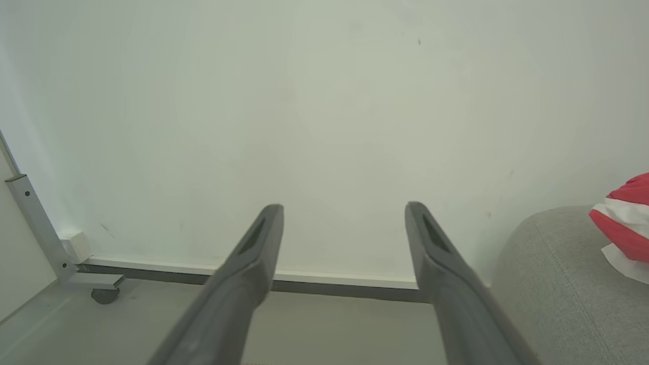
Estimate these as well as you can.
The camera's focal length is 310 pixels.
Depth estimate for point x=507, y=245, please. Answer in a sentence. The depth is 49.0 cm.
Which sits in front relative to the camera, point x=153, y=78 or point x=580, y=286? Answer in a sentence. Point x=580, y=286 is the nearer one.
What's the 3D distance point x=41, y=231 to point x=580, y=286? Tell me briefly. roughly 112.7 cm
How far away from the viewer does point x=540, y=9 sit? Answer in a sentence. It's 45.6 cm away.
Is point x=125, y=215 in excess of 200 cm from the lens? nope
What is the distance between the camera and point x=41, y=231? Tell me briefly. Somewhere near 81.2 cm.
In this picture, how far from the camera is point x=247, y=206? Answer in a sentence. I'd estimate 74.9 cm.
